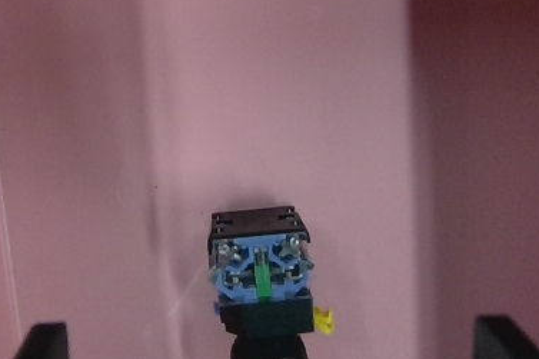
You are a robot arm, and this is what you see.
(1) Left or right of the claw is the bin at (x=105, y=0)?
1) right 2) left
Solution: 2
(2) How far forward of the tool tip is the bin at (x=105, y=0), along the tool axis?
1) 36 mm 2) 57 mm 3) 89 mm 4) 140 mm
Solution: 3
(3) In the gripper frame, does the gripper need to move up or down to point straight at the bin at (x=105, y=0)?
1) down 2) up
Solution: 2
